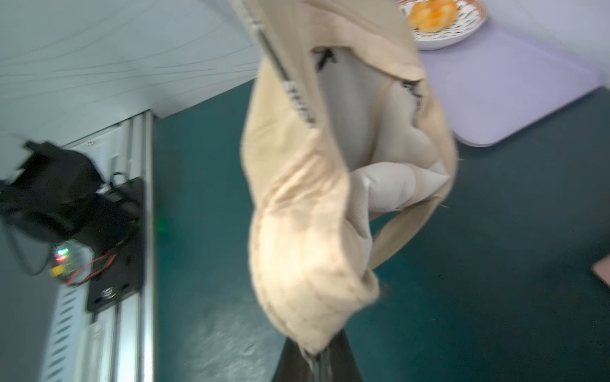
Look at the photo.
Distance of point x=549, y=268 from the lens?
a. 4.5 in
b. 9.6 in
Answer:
b
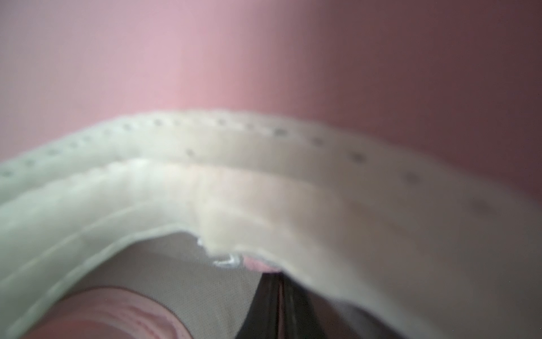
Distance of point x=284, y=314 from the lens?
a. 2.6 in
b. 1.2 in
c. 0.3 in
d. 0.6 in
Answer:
a
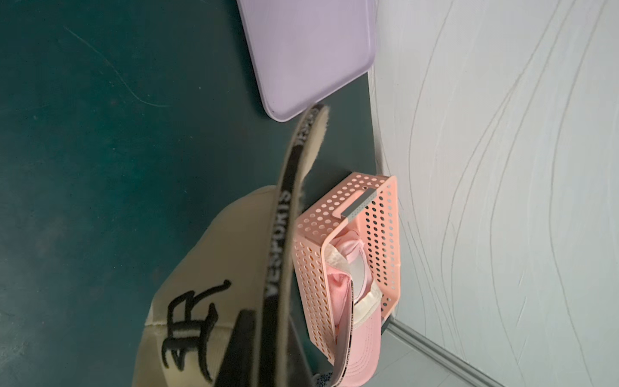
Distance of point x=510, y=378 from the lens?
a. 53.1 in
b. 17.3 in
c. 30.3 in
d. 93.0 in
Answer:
c
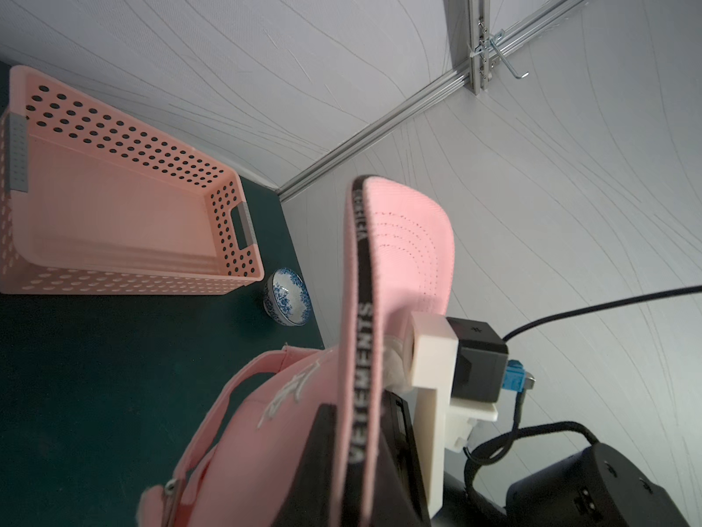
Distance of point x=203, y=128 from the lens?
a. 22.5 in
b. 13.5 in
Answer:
a
